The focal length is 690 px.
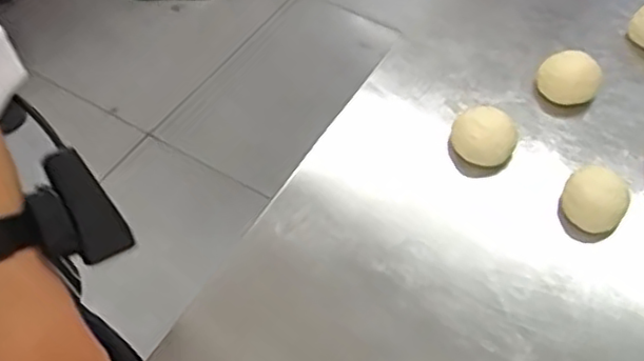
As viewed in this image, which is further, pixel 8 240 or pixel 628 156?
pixel 628 156

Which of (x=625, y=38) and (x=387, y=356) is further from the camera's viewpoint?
(x=625, y=38)

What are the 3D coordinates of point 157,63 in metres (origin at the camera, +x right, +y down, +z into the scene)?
(-0.430, -0.308, 1.862)

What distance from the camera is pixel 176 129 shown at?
1.53 metres

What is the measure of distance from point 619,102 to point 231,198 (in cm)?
100.0

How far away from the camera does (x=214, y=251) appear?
4.617 feet

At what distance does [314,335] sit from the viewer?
17.76 inches

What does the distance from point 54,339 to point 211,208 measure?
1.07 meters

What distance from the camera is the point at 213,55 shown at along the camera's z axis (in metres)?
1.83

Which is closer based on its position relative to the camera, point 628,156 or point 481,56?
point 628,156

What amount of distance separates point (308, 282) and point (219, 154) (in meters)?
1.04

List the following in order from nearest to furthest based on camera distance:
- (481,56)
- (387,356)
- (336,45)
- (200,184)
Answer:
(387,356) → (481,56) → (200,184) → (336,45)

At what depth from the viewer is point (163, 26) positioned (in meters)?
1.85

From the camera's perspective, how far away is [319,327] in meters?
0.45

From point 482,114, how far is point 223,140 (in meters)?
1.04

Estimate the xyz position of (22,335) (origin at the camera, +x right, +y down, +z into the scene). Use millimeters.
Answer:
(-156, 81, 373)

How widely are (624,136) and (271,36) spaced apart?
4.717 feet

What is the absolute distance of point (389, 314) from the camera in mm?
456

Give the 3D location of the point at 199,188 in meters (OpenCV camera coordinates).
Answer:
(-0.253, 0.018, 1.466)

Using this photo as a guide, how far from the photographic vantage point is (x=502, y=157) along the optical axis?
19.96 inches

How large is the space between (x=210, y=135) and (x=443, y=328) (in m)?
1.14

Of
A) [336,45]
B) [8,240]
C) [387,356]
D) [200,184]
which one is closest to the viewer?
[8,240]

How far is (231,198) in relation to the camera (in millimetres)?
1448
